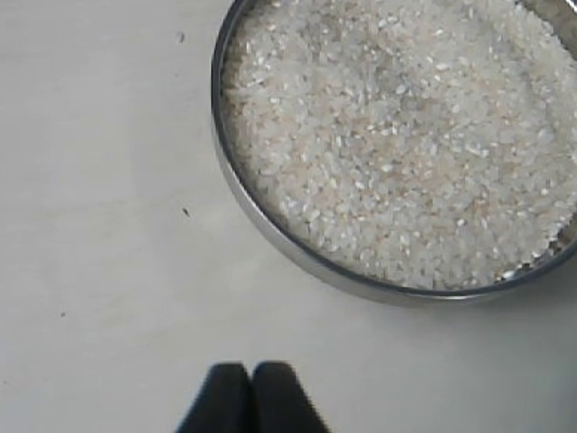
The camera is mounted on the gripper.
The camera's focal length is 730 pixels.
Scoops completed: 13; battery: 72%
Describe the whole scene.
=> A round, silver-rimmed metal container filled with white rice sits at the upper right on a pale surface. A few small dark specks are scattered on the surface to its left. The dark tips of a gripper poke in from the bottom edge.
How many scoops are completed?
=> 13 scoops are completed.
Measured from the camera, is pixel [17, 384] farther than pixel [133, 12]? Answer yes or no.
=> no
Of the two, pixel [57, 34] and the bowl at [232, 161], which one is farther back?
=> pixel [57, 34]
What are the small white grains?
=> Most likely uncooked rice.
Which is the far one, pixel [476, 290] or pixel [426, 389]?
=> pixel [426, 389]
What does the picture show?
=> A round metal container of white rice sits on a pale surface, with dark gripper tips at the bottom edge.
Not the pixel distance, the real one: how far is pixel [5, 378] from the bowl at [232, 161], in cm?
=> 11.6 cm
